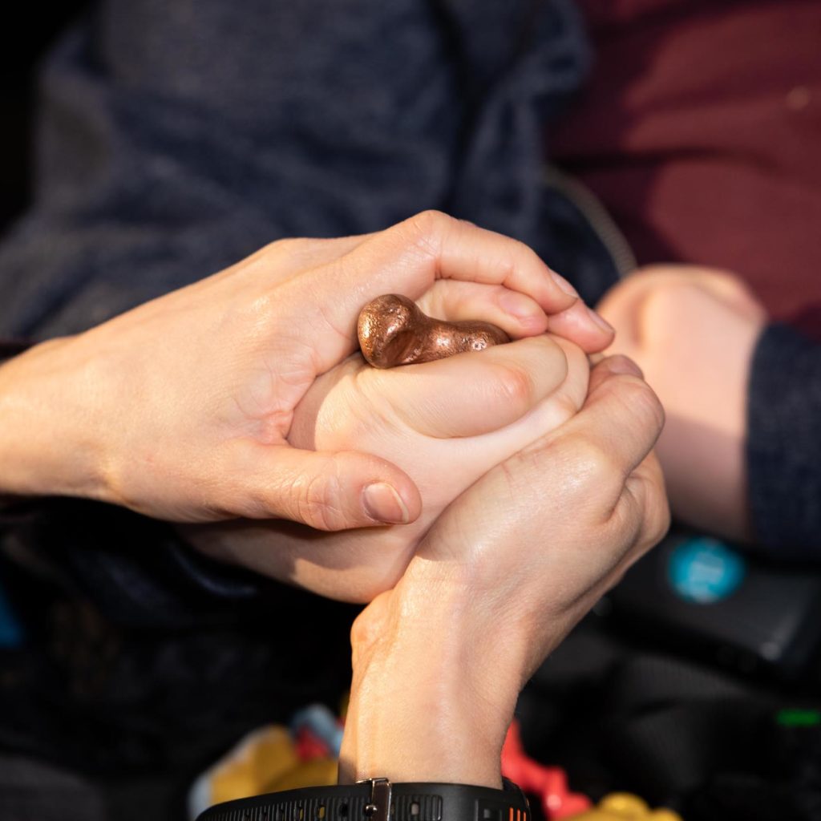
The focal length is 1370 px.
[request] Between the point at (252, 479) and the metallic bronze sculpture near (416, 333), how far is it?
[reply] about 0.072 m
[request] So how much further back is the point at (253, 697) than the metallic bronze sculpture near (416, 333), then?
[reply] about 0.202 m
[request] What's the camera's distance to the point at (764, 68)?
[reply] about 0.679 m
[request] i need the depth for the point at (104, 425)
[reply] about 0.479 m
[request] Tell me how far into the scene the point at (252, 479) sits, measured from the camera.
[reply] about 0.451 m
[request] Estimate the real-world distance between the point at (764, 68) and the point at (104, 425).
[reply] about 0.387 m
